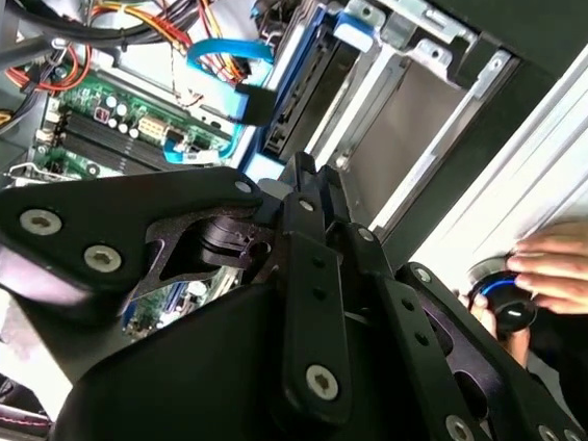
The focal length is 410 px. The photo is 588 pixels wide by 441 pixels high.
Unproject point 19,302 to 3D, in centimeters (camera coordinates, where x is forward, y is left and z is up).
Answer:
(6.6, 4.5, -1.3)

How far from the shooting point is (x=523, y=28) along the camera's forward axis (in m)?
0.16

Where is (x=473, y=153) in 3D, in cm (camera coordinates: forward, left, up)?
(18.8, -8.2, 3.1)

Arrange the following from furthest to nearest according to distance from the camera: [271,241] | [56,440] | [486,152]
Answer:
[486,152], [271,241], [56,440]

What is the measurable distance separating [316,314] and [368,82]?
143 millimetres

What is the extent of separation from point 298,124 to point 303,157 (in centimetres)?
5.1

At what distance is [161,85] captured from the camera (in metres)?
0.33

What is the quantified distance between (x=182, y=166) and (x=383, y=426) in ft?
1.03

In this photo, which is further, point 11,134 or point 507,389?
point 11,134

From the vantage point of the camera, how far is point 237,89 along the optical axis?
5.38 inches

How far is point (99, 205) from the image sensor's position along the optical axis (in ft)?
0.26

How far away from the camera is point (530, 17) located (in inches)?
6.25

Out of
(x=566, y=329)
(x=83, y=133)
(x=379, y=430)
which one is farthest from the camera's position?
(x=566, y=329)

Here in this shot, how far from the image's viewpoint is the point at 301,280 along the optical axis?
84 millimetres

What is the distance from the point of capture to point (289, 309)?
7.6 centimetres

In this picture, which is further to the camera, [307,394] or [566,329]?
[566,329]

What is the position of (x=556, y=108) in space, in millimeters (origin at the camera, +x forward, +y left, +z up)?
(356, -228, 97)

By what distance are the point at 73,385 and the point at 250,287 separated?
0.04 m

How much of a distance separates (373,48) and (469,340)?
13.5 centimetres

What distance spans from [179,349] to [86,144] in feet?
1.08

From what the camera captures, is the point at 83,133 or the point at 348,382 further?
the point at 83,133

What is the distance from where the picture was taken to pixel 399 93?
1.046ft

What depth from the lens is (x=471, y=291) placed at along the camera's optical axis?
440 mm
